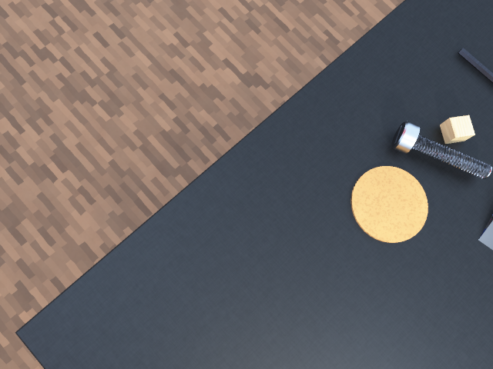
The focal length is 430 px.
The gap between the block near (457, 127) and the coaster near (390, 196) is 6.7cm.
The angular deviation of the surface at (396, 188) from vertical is 90 degrees.
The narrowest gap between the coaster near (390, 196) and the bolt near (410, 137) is 2.0cm.
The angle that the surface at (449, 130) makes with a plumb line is 1 degree.
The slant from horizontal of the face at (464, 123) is 0 degrees.
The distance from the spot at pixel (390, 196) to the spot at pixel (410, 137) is 7.6cm.
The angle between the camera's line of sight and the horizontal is 75 degrees.
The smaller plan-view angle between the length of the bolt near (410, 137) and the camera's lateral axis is 23 degrees.
